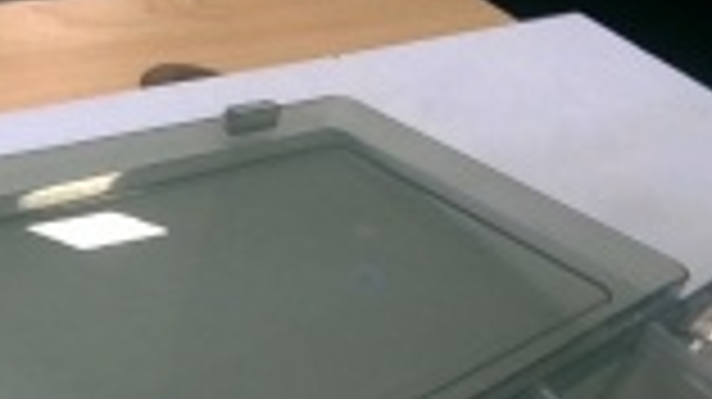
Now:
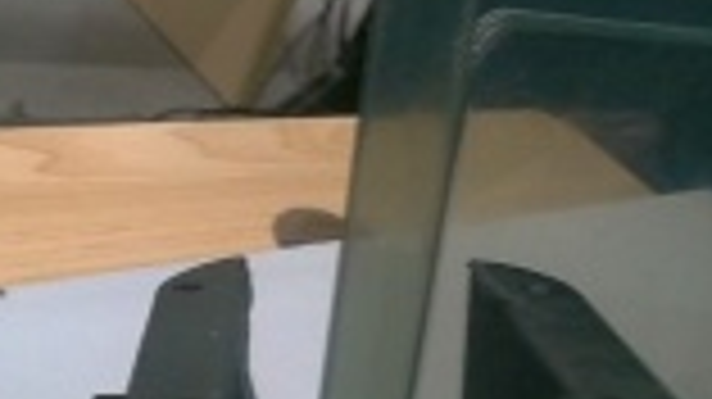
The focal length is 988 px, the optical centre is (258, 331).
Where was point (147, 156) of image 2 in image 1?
[6, 30]
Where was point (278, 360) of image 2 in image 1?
hidden
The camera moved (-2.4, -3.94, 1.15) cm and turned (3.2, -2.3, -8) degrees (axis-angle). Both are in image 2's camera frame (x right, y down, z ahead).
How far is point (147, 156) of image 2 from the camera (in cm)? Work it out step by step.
Match in image 1: (6, 30)
Lens distortion: small
Without the rotation = (6, 30) rotated by (-3.2, 2.3, 8) degrees = (91, 63)
Parallax in y = 63 − 156 = -93 px
Pixels from centre = 63 − 331 = -268 px
Depth = (focal length × move down − pixels from centre × move ahead) ÷ parallax = (988 × (-3.94) − (-268) × 1.15) ÷ (-93) = (-3892.72 − (-308.2)) ÷ (-93) = -3584.52 ÷ (-93) = 38.5 cm
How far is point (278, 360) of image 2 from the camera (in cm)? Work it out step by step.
Match in image 1: hidden, so can't triangulate
Depth by eye ≈ 28.0 cm
